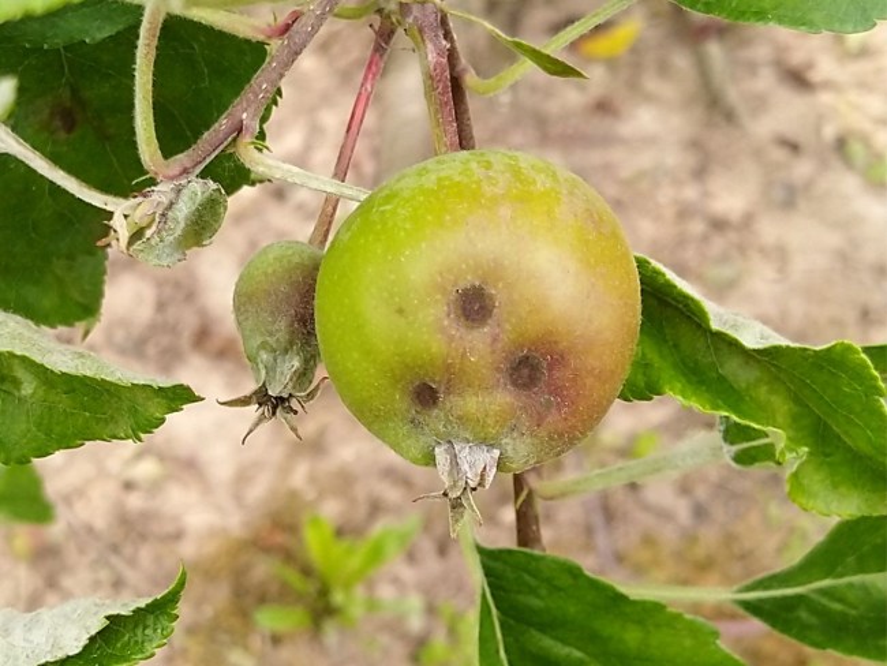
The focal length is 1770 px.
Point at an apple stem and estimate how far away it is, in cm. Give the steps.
Location: (355, 127)
Edge pixels: (317, 247), (388, 18)
Size in the image = sqrt((388 - 317)**2 + (247 - 18)**2) = 240 px
Physical size ~ 2.9 cm
Distance = focal length * physical size / size in the image = 1770 * 2.9 / 240 = 21.4 cm
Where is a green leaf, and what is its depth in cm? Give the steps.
Location: (526, 49)
Edge pixels: (448, 7), (586, 78)
Size in the image = sqrt((586 - 448)**2 + (78 - 7)**2) = 155 px
Physical size ~ 1.7 cm
Distance = focal length * physical size / size in the image = 1770 * 1.7 / 155 = 19.4 cm
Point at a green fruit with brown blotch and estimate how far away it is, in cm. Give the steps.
Location: (479, 314)
Edge pixels: (444, 494), (531, 156)
Size in the image = sqrt((531 - 444)**2 + (494 - 156)**2) = 349 px
Physical size ~ 3.5 cm
Distance = focal length * physical size / size in the image = 1770 * 3.5 / 349 = 17.8 cm
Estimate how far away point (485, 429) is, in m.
0.178
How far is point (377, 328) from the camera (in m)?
0.176
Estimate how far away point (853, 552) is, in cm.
26.4
